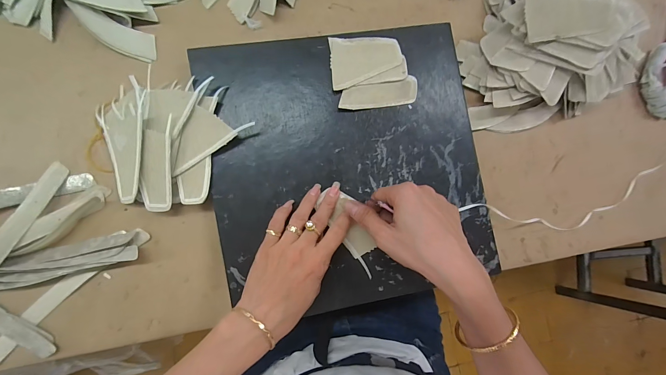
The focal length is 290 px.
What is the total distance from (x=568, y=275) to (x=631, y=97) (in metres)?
0.970

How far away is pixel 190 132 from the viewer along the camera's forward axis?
12.27 inches

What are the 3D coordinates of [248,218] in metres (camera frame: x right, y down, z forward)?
(-0.091, 0.034, 0.316)

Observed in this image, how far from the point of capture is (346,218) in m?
0.303

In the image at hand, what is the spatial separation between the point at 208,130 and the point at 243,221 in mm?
102

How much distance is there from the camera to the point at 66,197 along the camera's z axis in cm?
31.8

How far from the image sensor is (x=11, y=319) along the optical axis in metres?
0.300

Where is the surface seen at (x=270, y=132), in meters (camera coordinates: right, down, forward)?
(-0.069, -0.061, 0.324)

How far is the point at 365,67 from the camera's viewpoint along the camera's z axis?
13.14 inches

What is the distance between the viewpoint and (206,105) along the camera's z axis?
1.024 ft

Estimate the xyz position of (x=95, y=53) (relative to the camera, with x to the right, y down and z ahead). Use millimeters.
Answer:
(-265, -149, 326)

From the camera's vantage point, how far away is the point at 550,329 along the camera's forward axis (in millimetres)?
1155

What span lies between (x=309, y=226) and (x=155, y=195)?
168 mm

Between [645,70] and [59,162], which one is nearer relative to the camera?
[59,162]

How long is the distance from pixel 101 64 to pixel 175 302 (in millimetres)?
276

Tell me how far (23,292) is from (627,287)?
1.802 metres

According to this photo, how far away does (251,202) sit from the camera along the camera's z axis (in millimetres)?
318

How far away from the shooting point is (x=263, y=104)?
32.5 cm

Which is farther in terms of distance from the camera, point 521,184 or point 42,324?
point 521,184

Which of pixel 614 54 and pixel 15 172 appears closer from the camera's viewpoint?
pixel 15 172

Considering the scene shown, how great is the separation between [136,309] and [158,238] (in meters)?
0.079
